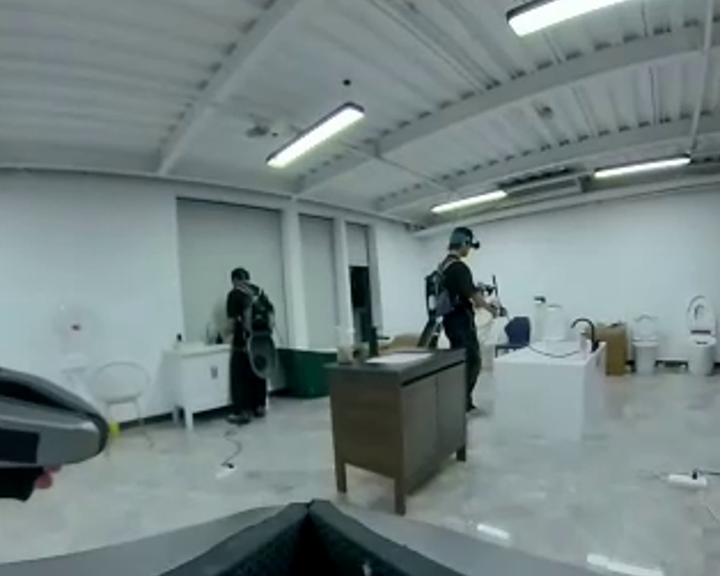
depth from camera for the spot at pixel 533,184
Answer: roughly 4.91 m
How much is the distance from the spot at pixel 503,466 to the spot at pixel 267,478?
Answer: roughly 1.53 m
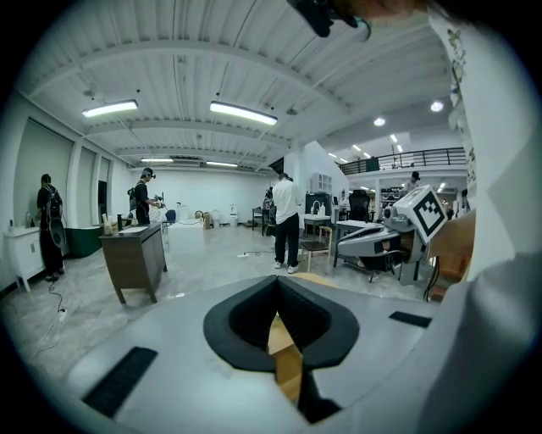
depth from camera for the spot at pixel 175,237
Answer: roughly 2.19 m
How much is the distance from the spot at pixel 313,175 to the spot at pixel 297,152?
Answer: roughly 1.50 m
